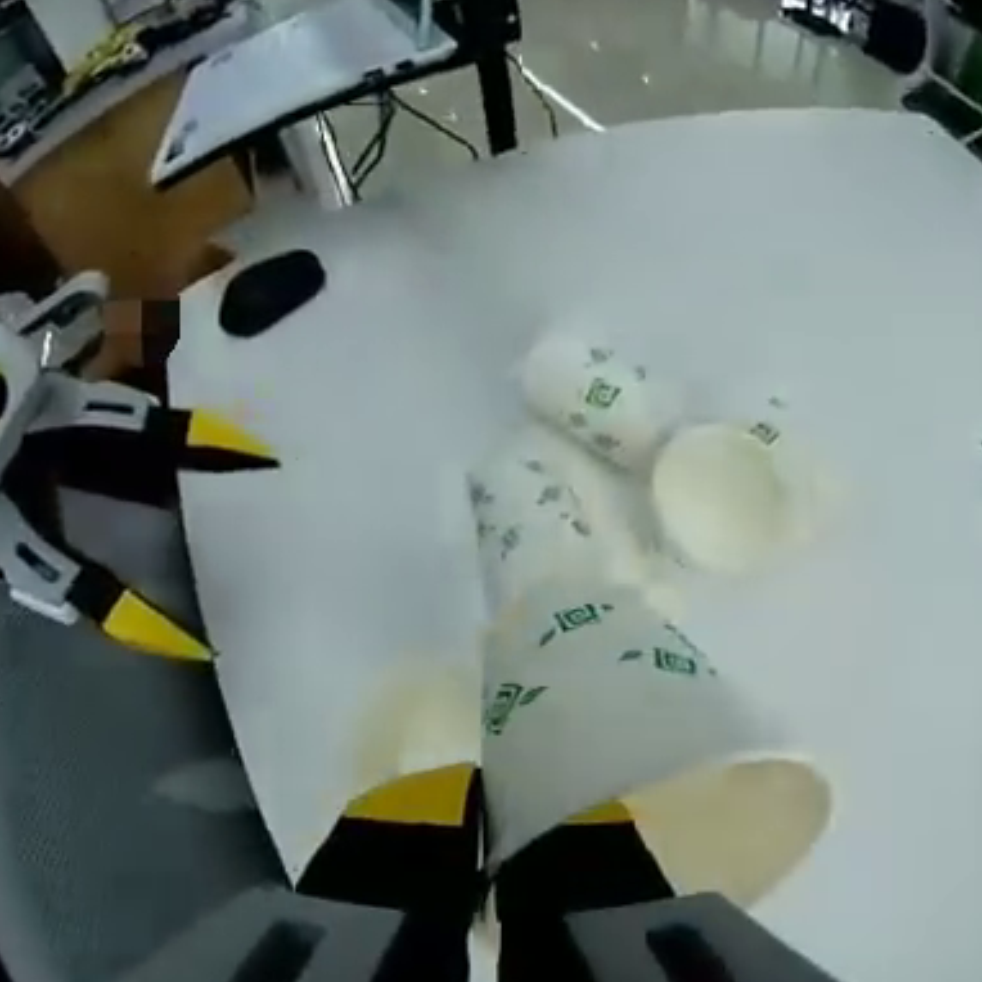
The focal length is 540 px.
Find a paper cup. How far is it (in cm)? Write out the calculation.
Position in the image: (597, 397)
Opposite edges: (571, 434), (620, 359)
Span in pixels = √((620 - 571)² + (434 - 359)²) = 90 px
Real span ≈ 5.2 cm
Depth = focal length × real span / span in pixels = 540 × 5.2 / 90 = 31.2 cm
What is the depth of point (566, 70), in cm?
175.7
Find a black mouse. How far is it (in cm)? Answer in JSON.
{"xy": [260, 294], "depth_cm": 39.8}
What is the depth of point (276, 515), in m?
0.35
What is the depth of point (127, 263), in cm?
148.4
